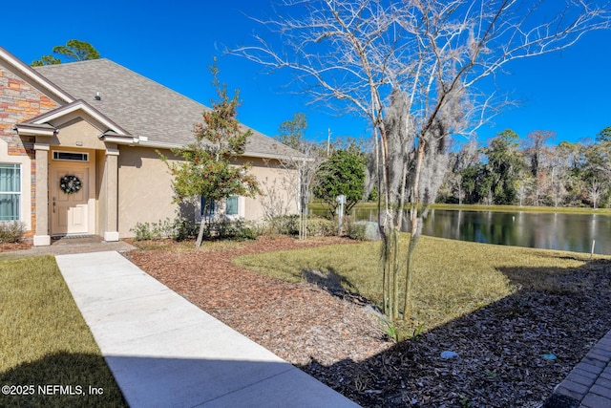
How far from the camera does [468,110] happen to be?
4.27m

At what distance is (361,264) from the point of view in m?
8.86

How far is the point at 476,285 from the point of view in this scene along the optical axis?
6895 mm

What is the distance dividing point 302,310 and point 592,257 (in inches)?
428

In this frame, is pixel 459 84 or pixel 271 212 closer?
pixel 459 84

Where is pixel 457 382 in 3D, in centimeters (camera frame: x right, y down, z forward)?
(141, 166, 320)

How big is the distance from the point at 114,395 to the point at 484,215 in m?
43.4

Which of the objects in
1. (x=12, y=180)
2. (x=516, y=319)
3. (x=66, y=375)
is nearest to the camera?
(x=66, y=375)

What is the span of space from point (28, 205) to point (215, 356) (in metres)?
9.01

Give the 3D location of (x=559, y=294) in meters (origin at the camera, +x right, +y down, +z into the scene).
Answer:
(4.53, 1.61, 6.14)

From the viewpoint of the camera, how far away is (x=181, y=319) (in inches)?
183

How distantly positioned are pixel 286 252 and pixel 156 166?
17.3ft

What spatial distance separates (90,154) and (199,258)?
18.5 ft

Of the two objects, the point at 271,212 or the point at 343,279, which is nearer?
the point at 343,279

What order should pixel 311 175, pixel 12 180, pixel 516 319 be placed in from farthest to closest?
pixel 311 175, pixel 12 180, pixel 516 319

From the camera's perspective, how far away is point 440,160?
4289mm

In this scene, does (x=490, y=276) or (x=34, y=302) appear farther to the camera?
(x=490, y=276)

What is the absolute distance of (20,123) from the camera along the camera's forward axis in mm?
8781

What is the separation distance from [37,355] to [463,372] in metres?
4.23

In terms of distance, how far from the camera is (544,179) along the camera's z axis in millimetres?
57625

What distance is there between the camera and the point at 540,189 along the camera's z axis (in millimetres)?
56406

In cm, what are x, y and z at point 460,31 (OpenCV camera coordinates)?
(178, -198, 396)

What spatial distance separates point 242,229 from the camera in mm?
12508
